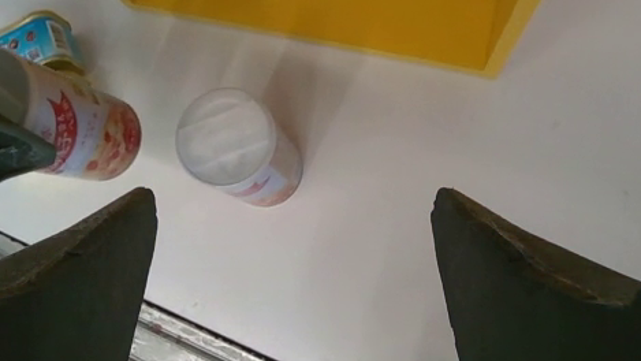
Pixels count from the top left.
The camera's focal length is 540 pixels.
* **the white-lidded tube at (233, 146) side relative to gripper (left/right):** left
